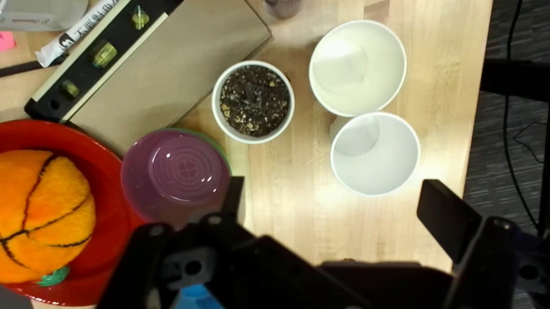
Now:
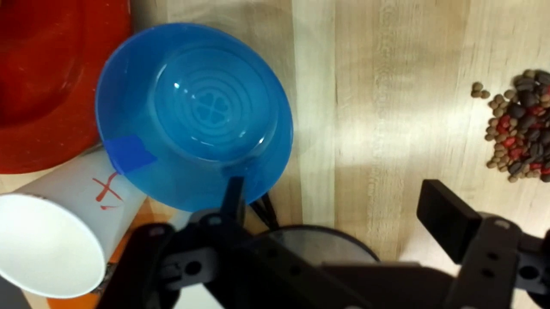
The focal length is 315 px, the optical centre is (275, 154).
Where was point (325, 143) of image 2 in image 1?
hidden
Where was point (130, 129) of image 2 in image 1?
hidden
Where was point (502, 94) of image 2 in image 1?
hidden
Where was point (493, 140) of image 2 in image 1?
hidden
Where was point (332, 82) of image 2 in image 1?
hidden
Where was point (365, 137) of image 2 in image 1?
hidden
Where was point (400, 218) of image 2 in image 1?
out of view
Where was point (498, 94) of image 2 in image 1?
hidden
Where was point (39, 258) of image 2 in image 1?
out of view
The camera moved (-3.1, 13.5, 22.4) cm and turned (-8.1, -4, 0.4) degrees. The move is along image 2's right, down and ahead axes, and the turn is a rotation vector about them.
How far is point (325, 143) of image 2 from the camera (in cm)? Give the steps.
Match in image 1: hidden, so can't triangulate
Depth by eye: about 23.7 cm
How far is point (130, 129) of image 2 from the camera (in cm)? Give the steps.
Match in image 1: hidden, so can't triangulate
Depth by eye: about 21.8 cm
